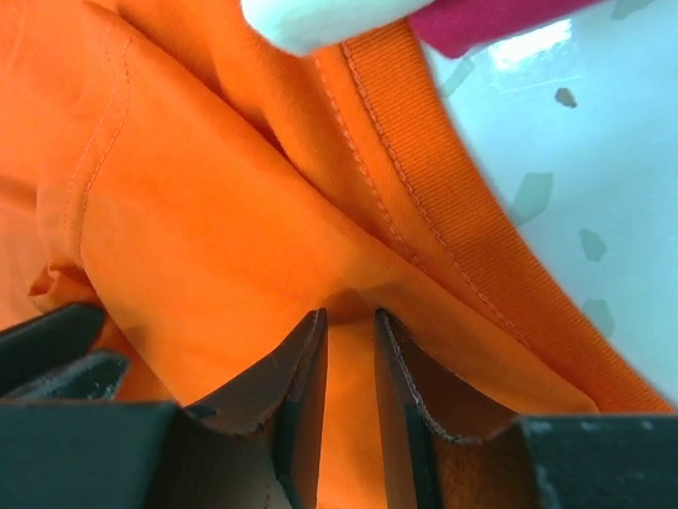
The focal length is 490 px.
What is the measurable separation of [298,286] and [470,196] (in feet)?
0.190

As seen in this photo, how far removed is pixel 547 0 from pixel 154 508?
0.099 metres

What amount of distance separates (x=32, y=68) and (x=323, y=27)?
0.140 m

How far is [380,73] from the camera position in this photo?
11.8cm

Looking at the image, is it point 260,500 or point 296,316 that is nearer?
point 260,500

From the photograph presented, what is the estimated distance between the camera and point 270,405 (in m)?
0.078

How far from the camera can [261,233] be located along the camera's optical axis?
0.147 m

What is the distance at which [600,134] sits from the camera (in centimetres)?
10.4

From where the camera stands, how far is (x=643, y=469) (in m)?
0.030

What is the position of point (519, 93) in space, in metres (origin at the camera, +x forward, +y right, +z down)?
(0.109, 0.041, -0.036)

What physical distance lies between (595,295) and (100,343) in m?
0.184

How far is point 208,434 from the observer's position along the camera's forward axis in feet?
0.137

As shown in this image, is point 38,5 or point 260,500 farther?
point 38,5

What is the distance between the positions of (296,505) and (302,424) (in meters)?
0.015

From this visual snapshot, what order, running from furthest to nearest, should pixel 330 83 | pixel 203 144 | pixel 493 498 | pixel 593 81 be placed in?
pixel 203 144
pixel 330 83
pixel 593 81
pixel 493 498

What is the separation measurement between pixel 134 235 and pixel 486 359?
0.123 metres

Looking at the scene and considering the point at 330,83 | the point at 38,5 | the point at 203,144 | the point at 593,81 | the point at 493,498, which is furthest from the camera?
the point at 38,5

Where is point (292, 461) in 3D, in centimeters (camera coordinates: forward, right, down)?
(8.3, -0.8, 3.5)

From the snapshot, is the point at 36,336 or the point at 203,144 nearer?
the point at 203,144

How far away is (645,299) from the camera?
113 millimetres

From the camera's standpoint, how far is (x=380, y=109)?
0.121m

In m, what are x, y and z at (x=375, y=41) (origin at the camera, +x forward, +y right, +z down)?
(0.117, 0.009, -0.051)

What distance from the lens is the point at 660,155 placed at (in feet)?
0.329
